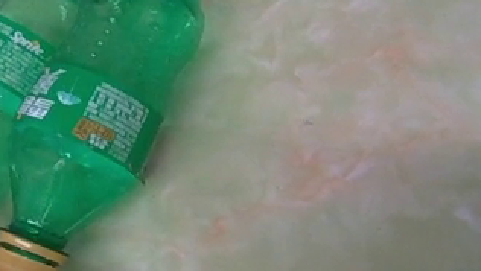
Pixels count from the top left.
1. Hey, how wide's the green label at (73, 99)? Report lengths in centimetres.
Approximately 2.8 cm.
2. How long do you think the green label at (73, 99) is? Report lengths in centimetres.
Approximately 5.7 cm.
